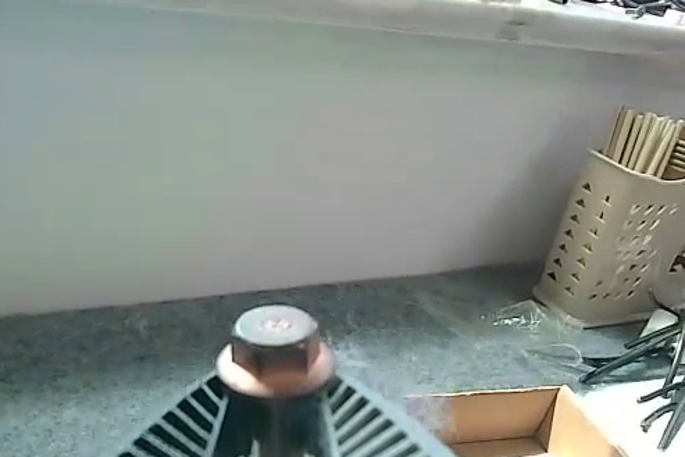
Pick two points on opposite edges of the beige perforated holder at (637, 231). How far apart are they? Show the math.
Real span ≈ 15.3 cm
Edges: (594, 326), (661, 179)
Span in the image = √((661 - 594)² + (326 - 179)²) = 162 px
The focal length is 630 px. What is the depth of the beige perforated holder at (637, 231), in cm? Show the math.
Depth = focal length × real span / span in the image = 630 × 15.3 / 162 = 59.5 cm
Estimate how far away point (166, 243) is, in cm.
51.6
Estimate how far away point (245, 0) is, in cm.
42.2
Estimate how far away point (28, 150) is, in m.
0.435
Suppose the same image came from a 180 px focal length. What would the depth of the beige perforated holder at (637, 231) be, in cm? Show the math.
Depth = focal length × real span / span in the image = 180 × 15.3 / 162 = 17.0 cm
